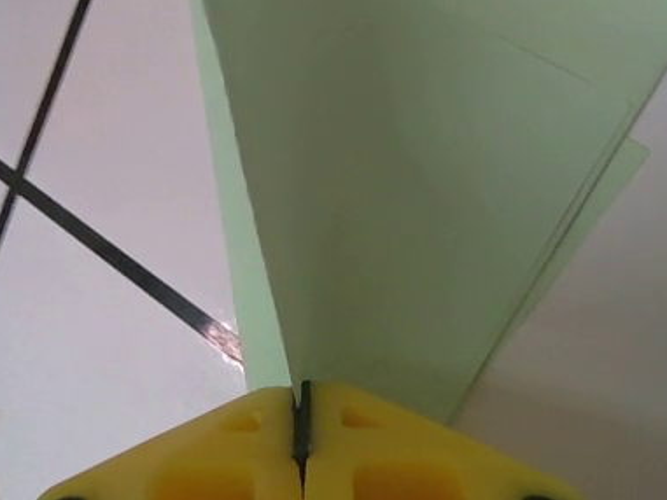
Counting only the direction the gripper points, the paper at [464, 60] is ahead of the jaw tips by 3.3 cm.
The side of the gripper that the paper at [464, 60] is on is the right.
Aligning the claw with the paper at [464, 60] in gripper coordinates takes 2.4 cm right and 4.1 cm up.
